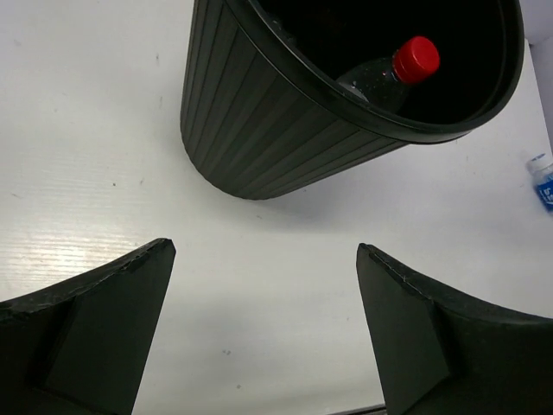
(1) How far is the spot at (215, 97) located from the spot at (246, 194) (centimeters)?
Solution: The vector from the spot at (215, 97) to the spot at (246, 194) has a length of 16.4 centimetres.
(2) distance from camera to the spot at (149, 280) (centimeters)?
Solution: The camera is separated from the spot at (149, 280) by 12.5 centimetres.
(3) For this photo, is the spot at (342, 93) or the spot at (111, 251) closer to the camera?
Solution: Of the spot at (111, 251) and the spot at (342, 93), the one nearer the lens is the spot at (342, 93).
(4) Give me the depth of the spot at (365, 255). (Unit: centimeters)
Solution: The spot at (365, 255) is at a depth of 13.5 centimetres.
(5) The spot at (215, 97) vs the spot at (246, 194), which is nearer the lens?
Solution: Between the spot at (246, 194) and the spot at (215, 97), the nearer to the camera turns out to be the spot at (215, 97).
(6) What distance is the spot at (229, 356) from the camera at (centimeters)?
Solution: Along the camera's viewing axis, the spot at (229, 356) is 37.3 centimetres out.
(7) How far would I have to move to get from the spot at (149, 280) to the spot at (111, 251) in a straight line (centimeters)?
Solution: A string stretched from the spot at (149, 280) to the spot at (111, 251) would measure 25.7 centimetres.
